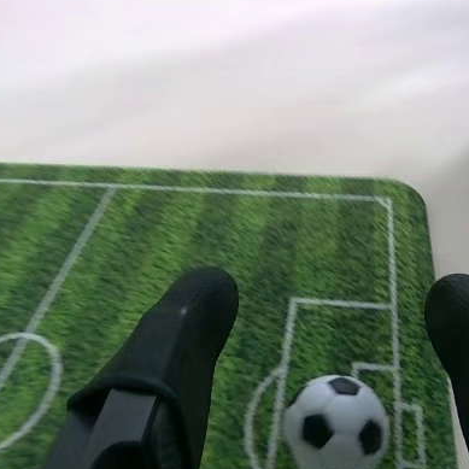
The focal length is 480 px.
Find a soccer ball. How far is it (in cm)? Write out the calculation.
Location: (334, 427)
Edge pixels: (291, 450), (385, 409)
Apparent span = sqrt((385 - 291)^2 + (450 - 409)^2) = 103 px
Real span ≈ 2.4 cm
Depth = focal length * real span / apparent span = 480 * 2.4 / 103 = 11.2 cm
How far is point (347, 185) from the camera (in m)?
0.192
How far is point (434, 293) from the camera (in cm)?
10.9
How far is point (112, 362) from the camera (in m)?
0.071
